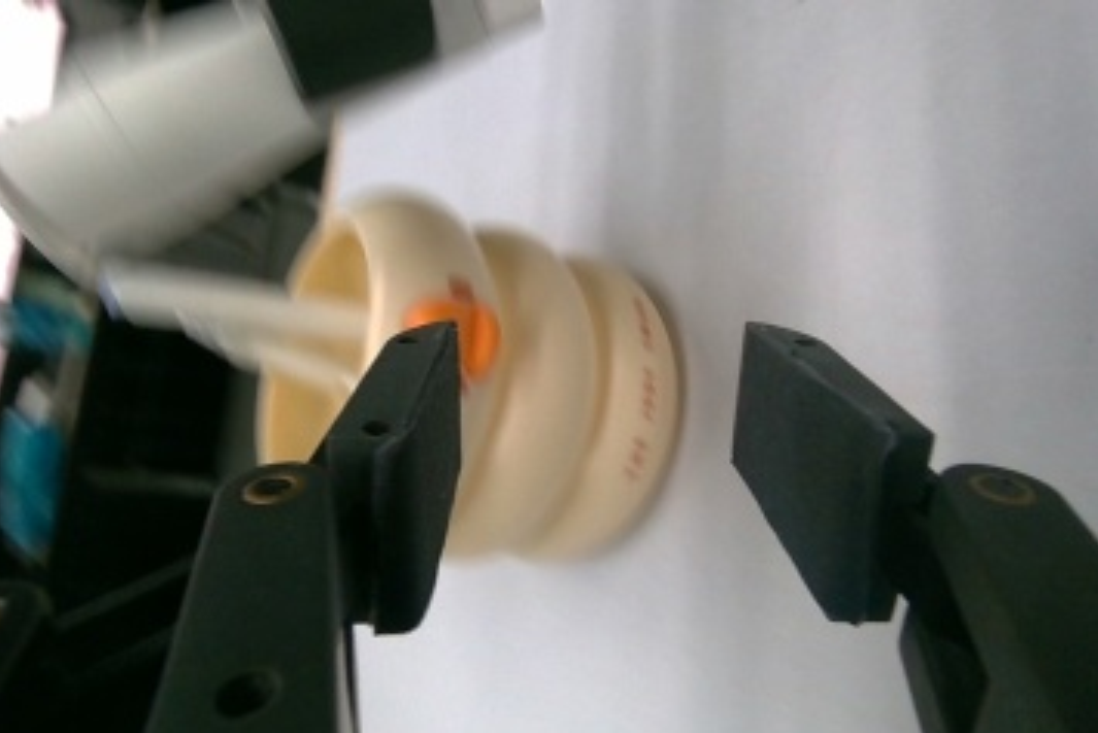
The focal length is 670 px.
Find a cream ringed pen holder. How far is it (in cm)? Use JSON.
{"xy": [567, 354], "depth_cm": 16.9}
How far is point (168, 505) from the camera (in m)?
1.368
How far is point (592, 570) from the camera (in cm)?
22.0
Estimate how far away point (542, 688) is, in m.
0.228
